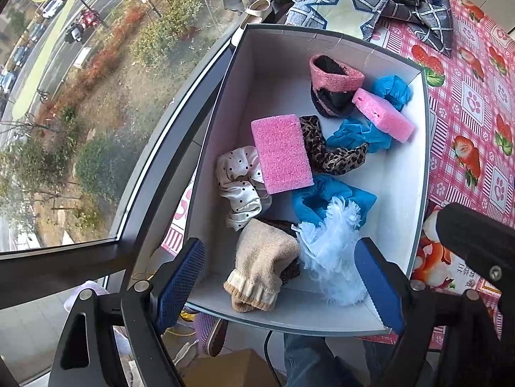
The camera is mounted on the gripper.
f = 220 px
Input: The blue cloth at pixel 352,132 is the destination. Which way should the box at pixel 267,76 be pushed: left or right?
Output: Right.
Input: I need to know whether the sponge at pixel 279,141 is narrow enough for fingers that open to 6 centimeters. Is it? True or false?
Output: True.
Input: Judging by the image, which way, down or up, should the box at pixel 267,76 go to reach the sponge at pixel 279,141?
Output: Down.
